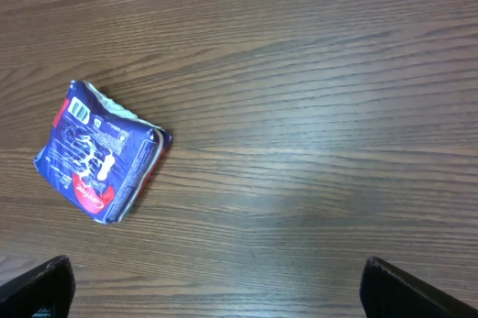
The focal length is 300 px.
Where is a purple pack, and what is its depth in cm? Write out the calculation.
Location: (96, 159)
Edge pixels: (52, 126), (143, 184)
Size in the image = sqrt((143 - 52)^2 + (184 - 126)^2) = 108 px
True size ≈ 12.9 cm
Distance = focal length * true size / size in the image = 300 * 12.9 / 108 = 35.8 cm
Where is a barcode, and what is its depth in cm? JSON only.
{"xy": [78, 109], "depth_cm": 33.7}
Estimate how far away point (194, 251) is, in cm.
36.2
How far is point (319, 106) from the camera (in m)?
0.32
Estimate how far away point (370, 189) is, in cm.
30.8
